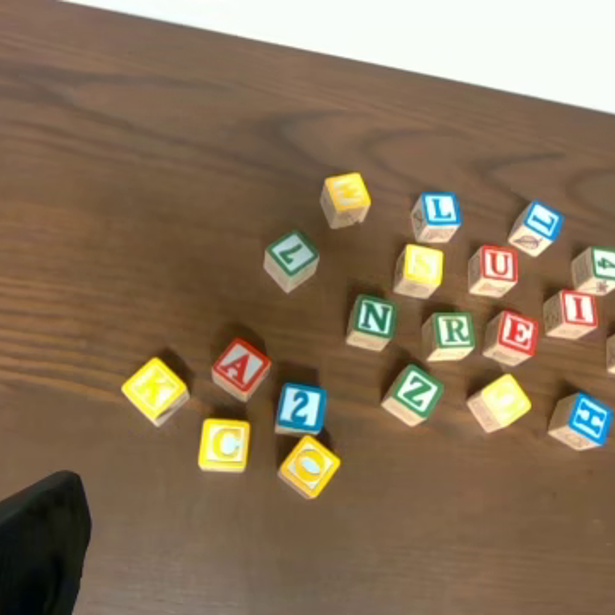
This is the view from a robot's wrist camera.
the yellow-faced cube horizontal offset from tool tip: right 10.7 centimetres
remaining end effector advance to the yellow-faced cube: 25.9 centimetres
